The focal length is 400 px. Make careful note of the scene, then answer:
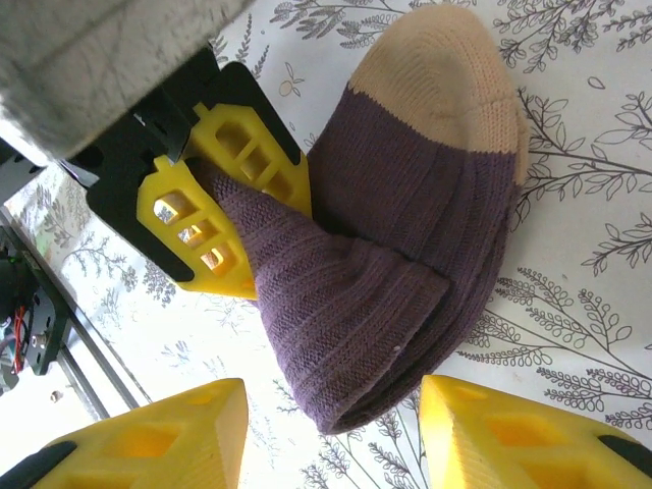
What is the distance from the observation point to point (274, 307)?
116 millimetres

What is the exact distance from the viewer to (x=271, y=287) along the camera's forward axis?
0.384ft

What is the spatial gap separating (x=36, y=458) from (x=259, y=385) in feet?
0.45

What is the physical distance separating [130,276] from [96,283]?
0.05m

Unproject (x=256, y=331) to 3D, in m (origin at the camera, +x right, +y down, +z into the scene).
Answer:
(-0.036, 0.043, 0.198)

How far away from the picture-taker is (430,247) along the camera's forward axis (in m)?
0.13

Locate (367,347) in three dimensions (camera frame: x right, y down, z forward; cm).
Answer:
(1.0, 2.8, 10.8)

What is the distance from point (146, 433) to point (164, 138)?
0.262 feet

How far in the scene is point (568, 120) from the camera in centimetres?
12.3

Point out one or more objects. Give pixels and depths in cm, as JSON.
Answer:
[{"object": "dark purple sock", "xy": [406, 204], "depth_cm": 13.5}]

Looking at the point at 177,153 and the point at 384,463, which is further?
the point at 384,463

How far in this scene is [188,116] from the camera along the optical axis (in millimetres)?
114

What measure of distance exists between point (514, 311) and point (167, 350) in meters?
0.20

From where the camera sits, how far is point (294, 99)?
0.637 ft

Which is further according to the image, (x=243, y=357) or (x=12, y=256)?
(x=12, y=256)

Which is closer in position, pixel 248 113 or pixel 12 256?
pixel 248 113

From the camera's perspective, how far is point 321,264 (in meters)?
0.12

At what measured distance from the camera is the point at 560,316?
4.73 inches
